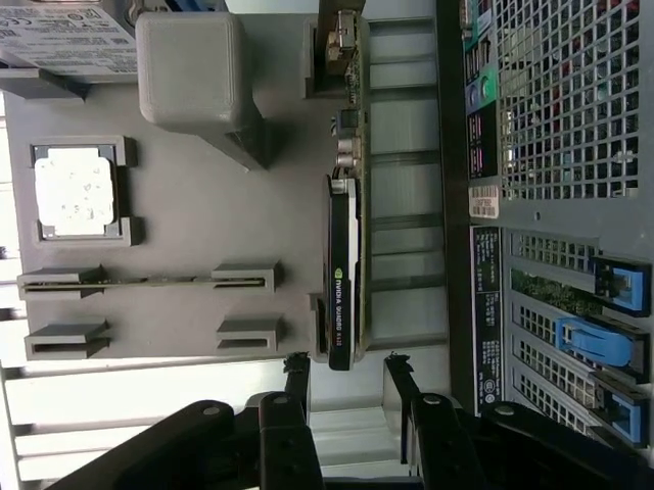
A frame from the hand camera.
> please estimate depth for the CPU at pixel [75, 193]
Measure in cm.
Maybe 22.9 centimetres.
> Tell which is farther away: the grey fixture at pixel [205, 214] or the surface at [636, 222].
The grey fixture at pixel [205, 214], I'd say.
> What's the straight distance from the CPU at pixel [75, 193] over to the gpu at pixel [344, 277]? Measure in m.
Around 0.167 metres, point to point.
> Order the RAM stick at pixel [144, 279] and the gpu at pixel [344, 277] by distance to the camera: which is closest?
Closer: the gpu
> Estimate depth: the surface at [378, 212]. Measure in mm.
Maybe 257 millimetres.
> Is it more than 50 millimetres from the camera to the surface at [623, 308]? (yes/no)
Yes
